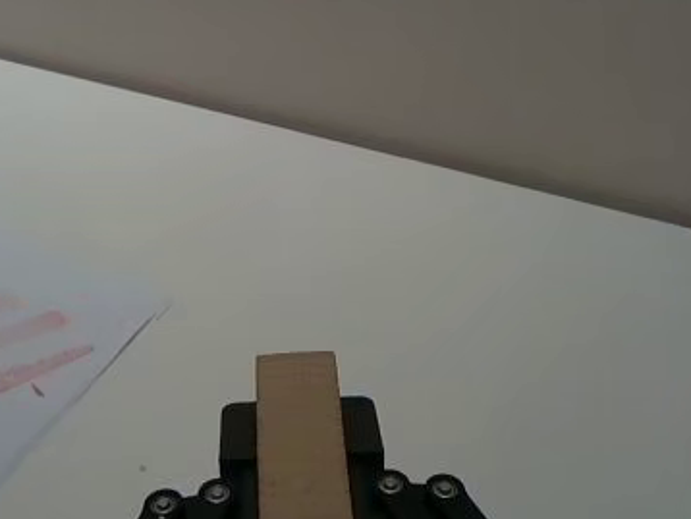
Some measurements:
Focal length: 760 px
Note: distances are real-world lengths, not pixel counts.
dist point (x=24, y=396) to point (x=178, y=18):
23.8 cm
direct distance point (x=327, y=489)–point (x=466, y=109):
27.9 cm
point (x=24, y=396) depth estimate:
27.3 cm
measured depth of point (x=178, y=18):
41.7 cm
